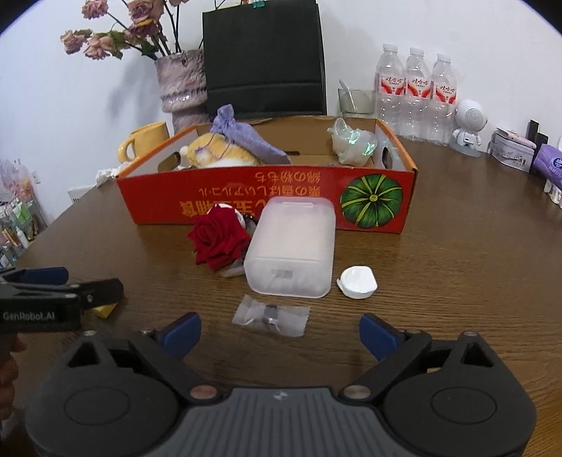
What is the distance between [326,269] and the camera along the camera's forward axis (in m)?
0.180

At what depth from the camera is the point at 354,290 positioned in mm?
188

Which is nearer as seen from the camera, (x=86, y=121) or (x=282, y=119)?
(x=282, y=119)

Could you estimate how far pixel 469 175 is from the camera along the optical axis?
1.214 feet

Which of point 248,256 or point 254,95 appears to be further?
point 254,95

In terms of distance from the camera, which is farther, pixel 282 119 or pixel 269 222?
pixel 282 119

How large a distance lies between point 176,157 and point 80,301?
323 millimetres

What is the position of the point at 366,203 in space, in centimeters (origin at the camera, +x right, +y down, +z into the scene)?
(8.0, -4.8, 23.4)

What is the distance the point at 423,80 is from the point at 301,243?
20.26 inches

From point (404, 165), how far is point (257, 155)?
173mm

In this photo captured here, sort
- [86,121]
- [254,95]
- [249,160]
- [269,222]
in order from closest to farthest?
[269,222] < [249,160] < [254,95] < [86,121]

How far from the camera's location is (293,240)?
0.644 feet

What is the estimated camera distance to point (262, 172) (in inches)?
9.06

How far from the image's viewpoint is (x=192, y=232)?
239mm

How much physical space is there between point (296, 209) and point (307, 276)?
65 millimetres

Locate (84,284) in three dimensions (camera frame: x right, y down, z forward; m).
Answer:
(-0.133, 0.020, 0.138)

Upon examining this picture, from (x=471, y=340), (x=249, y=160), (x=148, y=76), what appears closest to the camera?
(x=471, y=340)

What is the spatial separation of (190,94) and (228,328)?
21.97 inches

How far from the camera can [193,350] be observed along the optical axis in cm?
17.1

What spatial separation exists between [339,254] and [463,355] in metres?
0.173

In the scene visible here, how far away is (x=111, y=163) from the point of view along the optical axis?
820mm

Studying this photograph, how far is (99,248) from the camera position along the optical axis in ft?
0.919

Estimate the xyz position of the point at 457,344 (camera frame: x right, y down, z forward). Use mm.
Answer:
(61, 31, 72)
